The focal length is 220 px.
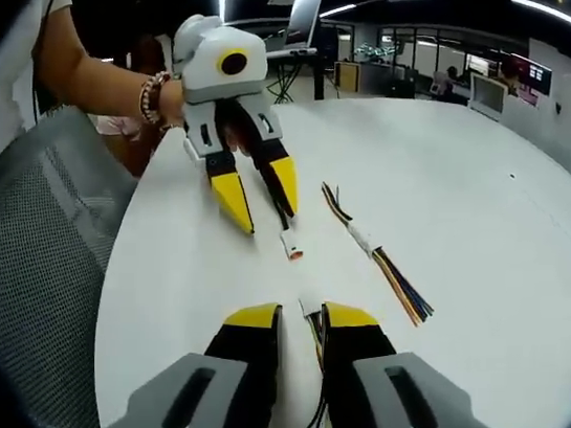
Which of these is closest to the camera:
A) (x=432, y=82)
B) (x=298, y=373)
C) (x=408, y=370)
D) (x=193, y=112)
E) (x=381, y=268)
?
(x=408, y=370)

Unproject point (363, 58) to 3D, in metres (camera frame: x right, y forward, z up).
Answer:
(1.840, 4.166, 3.798)

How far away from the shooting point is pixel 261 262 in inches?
6.65

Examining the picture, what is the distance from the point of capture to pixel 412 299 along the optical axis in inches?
5.02

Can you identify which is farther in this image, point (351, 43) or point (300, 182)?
point (351, 43)

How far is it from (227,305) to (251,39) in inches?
8.19

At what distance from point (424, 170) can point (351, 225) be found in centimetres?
17.0

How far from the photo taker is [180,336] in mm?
122

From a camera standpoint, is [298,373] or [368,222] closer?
[298,373]

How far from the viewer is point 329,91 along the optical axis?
4145 millimetres

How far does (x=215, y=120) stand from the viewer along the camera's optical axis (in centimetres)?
18.7

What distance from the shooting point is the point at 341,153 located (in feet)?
0.98

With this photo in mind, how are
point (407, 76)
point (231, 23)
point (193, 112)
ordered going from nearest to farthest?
point (193, 112), point (407, 76), point (231, 23)

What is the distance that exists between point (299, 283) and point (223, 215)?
0.11m

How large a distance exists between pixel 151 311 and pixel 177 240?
7.5 cm

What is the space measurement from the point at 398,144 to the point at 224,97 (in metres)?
0.28

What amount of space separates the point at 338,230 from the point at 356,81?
5104 mm

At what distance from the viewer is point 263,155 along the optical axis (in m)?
0.18

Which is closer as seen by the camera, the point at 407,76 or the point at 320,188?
the point at 320,188

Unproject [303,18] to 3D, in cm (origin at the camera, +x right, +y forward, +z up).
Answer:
(4.5, 48.3, 60.4)

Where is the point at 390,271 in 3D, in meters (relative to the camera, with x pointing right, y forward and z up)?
(0.076, 0.146, -0.043)

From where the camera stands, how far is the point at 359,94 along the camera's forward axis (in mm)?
4073

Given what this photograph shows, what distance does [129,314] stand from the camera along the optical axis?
0.13 m
